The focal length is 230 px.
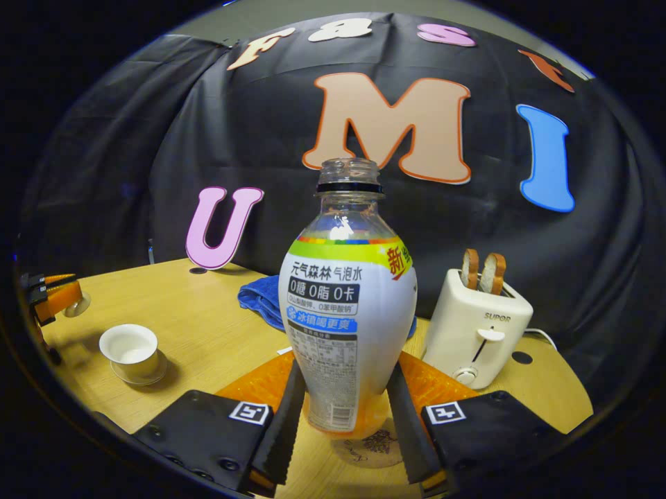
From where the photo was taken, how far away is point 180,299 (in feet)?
1.389

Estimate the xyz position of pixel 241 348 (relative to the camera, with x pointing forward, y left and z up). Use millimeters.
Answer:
(305, 149, -177)

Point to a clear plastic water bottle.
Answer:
(349, 305)

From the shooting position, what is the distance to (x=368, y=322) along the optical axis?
70 millimetres

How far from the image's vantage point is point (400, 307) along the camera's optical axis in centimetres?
7.5

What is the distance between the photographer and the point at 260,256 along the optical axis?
0.728 meters

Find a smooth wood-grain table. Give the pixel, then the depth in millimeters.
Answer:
(203, 333), 321 millimeters

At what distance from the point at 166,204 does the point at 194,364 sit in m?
0.819

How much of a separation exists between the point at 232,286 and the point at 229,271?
153 mm

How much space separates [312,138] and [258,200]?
10.89 inches

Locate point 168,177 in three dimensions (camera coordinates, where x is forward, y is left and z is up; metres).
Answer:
(0.716, 0.705, 0.348)

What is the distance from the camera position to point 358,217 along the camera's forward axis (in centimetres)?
8.6

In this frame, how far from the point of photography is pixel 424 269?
1.630ft

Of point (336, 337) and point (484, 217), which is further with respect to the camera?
point (484, 217)

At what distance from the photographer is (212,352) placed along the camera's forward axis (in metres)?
0.276

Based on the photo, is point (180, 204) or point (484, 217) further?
point (180, 204)

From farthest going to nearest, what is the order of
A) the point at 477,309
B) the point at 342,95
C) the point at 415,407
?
1. the point at 342,95
2. the point at 477,309
3. the point at 415,407

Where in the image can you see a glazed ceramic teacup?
(129,351)

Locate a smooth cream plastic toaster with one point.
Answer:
(477, 331)

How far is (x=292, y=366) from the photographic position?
0.106 meters

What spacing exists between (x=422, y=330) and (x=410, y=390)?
42.4 cm
